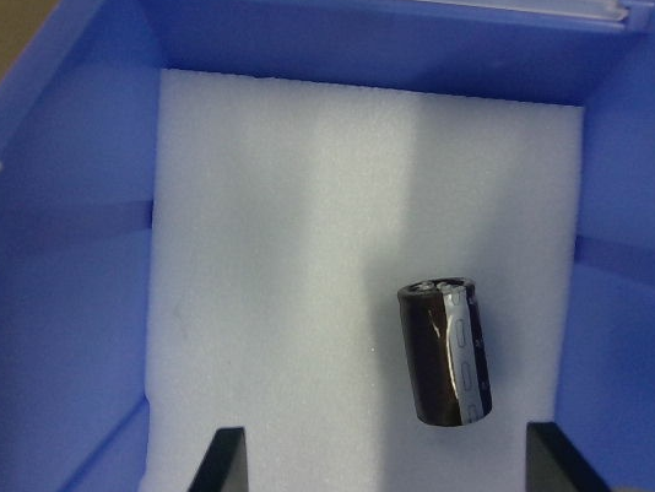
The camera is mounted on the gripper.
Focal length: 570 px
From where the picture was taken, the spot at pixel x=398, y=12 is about 7 inches away.
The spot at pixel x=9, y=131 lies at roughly 6 inches from the camera.
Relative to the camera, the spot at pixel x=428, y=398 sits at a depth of 9 inches.
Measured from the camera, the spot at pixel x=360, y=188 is 10 inches away.
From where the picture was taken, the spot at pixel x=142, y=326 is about 10 inches away.
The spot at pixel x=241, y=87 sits 9 inches from the camera.
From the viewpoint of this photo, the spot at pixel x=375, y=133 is 10 inches away.
